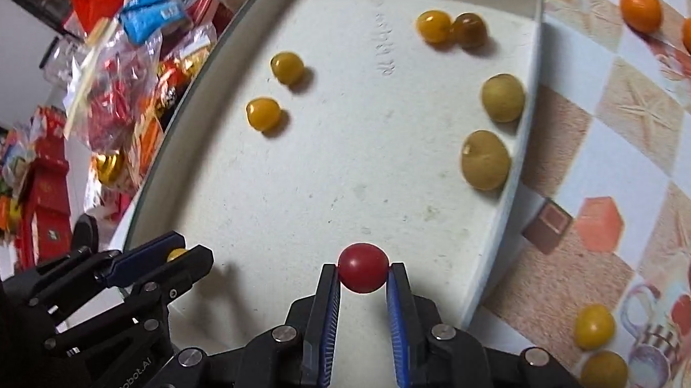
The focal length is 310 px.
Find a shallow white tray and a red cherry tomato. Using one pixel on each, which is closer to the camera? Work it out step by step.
Shallow white tray: pixel (317, 174), depth ≈ 17.8 cm
Red cherry tomato: pixel (363, 267), depth ≈ 11.5 cm
Compare the depths: 11.5 < 17.8
Closer to the camera: red cherry tomato
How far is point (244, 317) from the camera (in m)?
0.169
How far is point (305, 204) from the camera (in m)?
0.175
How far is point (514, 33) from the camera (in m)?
0.167
